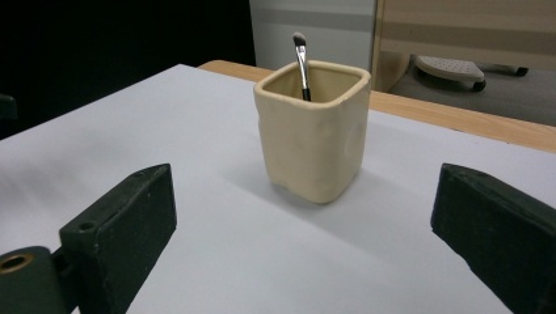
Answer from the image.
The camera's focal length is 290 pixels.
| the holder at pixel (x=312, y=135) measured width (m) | 0.10 |
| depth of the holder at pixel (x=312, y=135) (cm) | 21 |
